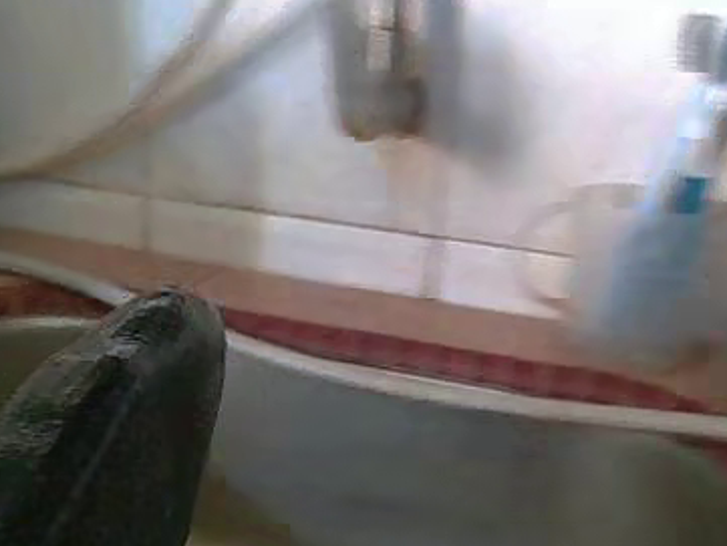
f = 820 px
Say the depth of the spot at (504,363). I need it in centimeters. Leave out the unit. 38.5
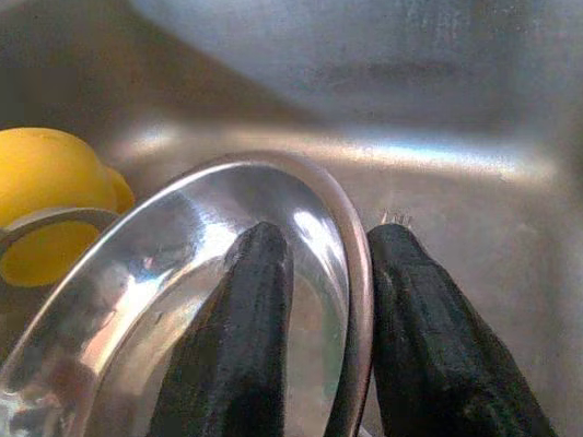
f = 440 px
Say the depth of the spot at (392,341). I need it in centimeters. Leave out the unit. 7.2
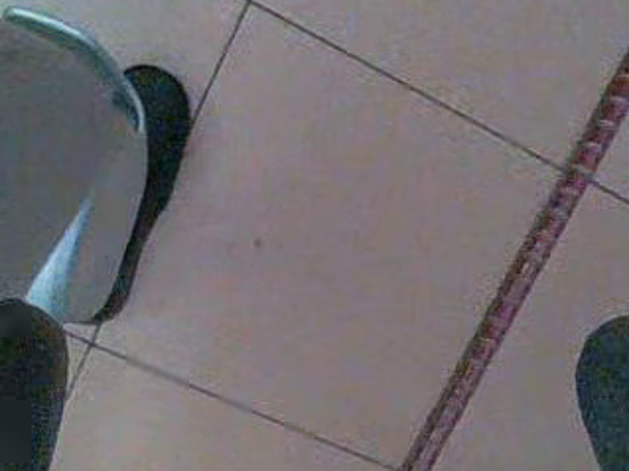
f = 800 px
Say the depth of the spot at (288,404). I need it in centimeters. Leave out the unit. 67.4
